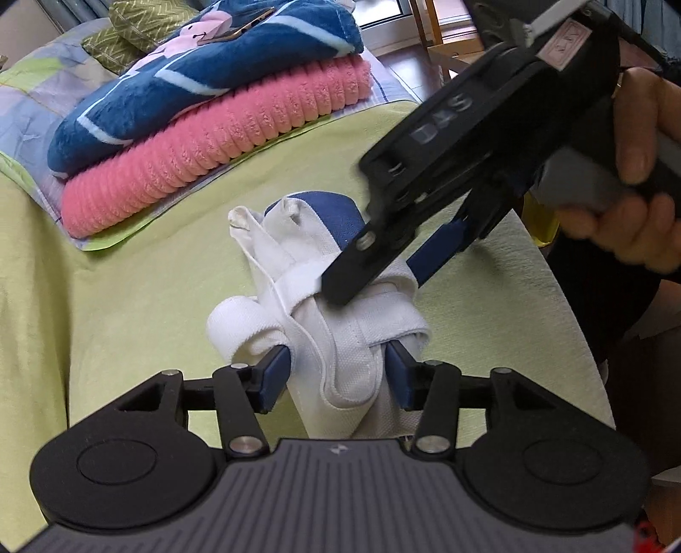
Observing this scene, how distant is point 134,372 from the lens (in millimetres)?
262

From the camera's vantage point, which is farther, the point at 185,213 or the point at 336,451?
the point at 185,213

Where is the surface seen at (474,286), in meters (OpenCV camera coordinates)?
(0.092, 0.007, 0.210)

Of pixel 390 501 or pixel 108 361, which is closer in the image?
pixel 390 501

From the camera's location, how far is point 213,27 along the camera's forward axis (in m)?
0.342

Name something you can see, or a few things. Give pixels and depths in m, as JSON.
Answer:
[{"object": "shopping bag", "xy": [340, 335], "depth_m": 0.138}, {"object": "yellow-green bedspread", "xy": [127, 306], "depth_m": 0.315}, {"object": "pink ribbed blanket", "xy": [204, 141], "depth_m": 0.315}, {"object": "blue patterned blanket", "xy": [204, 72], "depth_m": 0.271}]

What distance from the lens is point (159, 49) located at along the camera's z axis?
13.84 inches

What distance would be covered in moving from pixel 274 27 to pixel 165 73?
13.9 centimetres

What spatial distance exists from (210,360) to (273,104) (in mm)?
267

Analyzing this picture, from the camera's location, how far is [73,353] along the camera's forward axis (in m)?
0.316

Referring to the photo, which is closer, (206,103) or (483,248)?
(483,248)

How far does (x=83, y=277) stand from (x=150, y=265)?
0.183 m

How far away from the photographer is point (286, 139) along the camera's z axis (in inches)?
13.76

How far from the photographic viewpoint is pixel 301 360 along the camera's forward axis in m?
0.139

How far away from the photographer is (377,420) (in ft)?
0.448

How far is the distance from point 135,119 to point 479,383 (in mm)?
420

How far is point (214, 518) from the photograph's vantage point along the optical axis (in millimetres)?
39

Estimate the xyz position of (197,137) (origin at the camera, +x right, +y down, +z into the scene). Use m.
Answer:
(-0.167, -0.161, 0.313)
